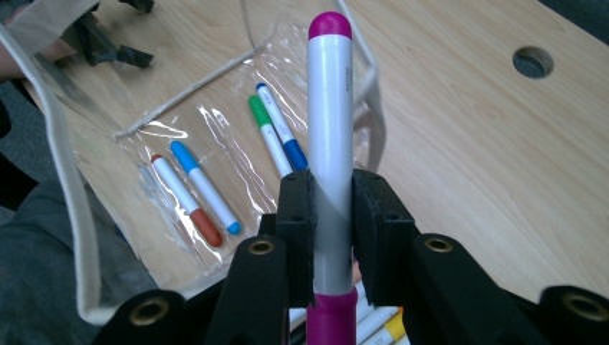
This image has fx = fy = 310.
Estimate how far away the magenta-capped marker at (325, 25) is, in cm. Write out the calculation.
Actual size ~ 1.3 cm
Edge pixels: (310, 26), (349, 24)
Size in pixels = sqrt((349 - 310)**2 + (26 - 24)**2) = 39 px
Depth = focal length * actual size / size in pixels = 310 * 1.3 / 39 = 10.3 cm
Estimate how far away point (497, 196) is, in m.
0.344
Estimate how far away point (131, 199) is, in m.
0.361
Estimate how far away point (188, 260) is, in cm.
33.6
